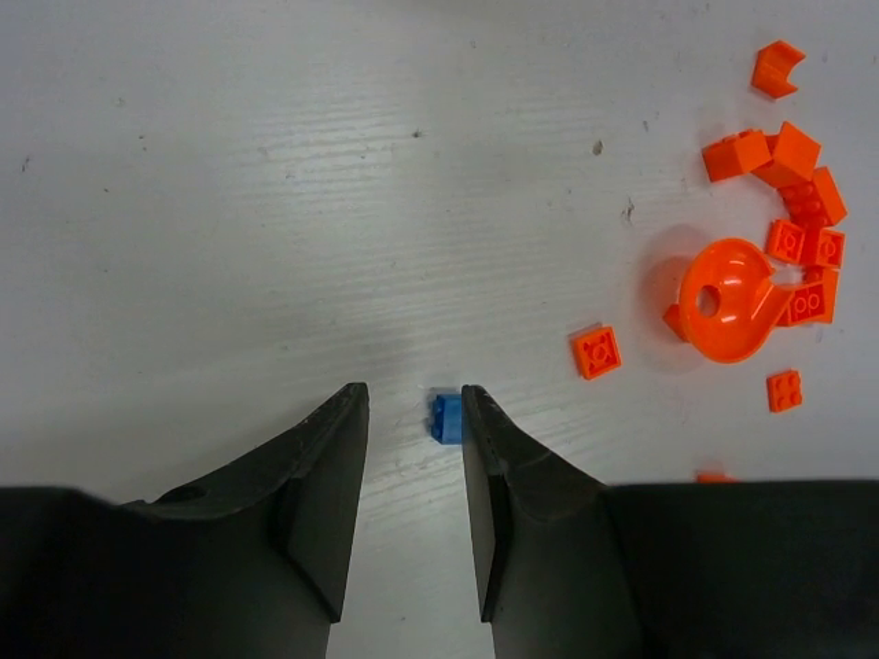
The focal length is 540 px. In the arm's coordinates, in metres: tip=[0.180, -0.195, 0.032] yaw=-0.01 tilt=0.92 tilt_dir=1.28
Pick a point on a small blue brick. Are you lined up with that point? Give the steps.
Small blue brick: pixel (447, 404)
Where the gripper would land, going straight down: (394, 384)
Gap right in the picture: about 0.016 m
Gap up in the picture: about -0.007 m
Picture right, in the arm's axes = (cos(yaw), sin(yaw)) = (cos(-0.01), sin(-0.01)) = (1.000, -0.010)
Picture up, in the arm's axes = (-sin(yaw), cos(yaw)) = (0.010, 1.000)
Move = gap right * picture right + gap up * picture up = 0.016 * (1.000, -0.010) + (-0.007) * (0.010, 1.000) = (0.016, -0.007) m
New position = tip + move = (0.180, -0.195) + (0.016, -0.007) = (0.196, -0.202) m
Length of the move = sqrt(0.016^2 + (-0.007)^2) = 0.017 m
Lined up (within 0.02 m)? 0.017 < 0.02, so yes
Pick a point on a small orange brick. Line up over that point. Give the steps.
Small orange brick: pixel (596, 353)
Where the gripper would land, going straight down: (394, 384)
Gap right in the picture: about 0.078 m
Gap up in the picture: about 0.008 m
Picture right, in the arm's axes = (cos(yaw), sin(yaw)) = (cos(-0.01), sin(-0.01)) = (1.000, -0.010)
Picture up, in the arm's axes = (-sin(yaw), cos(yaw)) = (0.010, 1.000)
Move = gap right * picture right + gap up * picture up = 0.078 * (1.000, -0.010) + 0.008 * (0.010, 1.000) = (0.078, 0.007) m
New position = tip + move = (0.180, -0.195) + (0.078, 0.007) = (0.258, -0.188) m
Length of the move = sqrt(0.078^2 + 0.007^2) = 0.078 m
Lined up before the move (within 0.02 m)? 0.078 >= 0.02, so no
